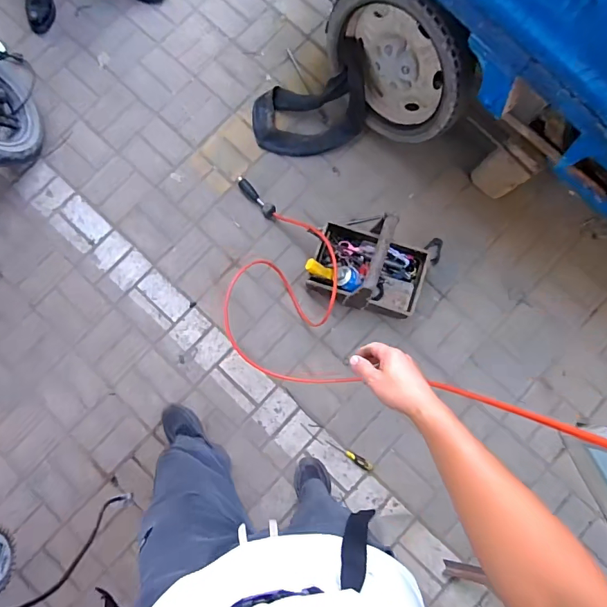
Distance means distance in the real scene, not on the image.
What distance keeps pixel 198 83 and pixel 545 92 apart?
109.6cm

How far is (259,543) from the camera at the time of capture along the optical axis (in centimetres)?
54.5

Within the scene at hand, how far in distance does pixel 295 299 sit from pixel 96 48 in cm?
116.0

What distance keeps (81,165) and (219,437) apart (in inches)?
41.09

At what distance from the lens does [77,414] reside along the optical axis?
4.143 feet

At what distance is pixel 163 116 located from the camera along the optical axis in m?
1.458

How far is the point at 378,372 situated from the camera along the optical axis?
54.7cm

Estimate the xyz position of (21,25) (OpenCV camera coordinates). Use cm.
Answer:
(-102.3, -100.3, 144.7)

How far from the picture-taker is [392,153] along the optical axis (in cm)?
140.1

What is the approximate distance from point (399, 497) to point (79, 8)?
2024mm

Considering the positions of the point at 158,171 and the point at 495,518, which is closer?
the point at 495,518

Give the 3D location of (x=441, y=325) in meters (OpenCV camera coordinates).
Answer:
(0.448, 0.077, 1.412)

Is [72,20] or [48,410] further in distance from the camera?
[72,20]

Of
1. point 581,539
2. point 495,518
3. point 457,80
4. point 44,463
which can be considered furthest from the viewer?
point 581,539

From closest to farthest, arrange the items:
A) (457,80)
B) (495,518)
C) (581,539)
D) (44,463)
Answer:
1. (495,518)
2. (457,80)
3. (44,463)
4. (581,539)

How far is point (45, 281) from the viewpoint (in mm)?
1305

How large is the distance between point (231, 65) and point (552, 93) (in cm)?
106.1

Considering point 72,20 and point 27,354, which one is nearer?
point 27,354

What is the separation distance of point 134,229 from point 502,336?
127.8 cm

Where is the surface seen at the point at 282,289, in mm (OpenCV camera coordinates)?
(-75, -43, 1364)

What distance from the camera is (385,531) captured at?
4.212ft

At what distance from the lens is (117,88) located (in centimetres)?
145.6

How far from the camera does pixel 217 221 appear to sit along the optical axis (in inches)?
55.32
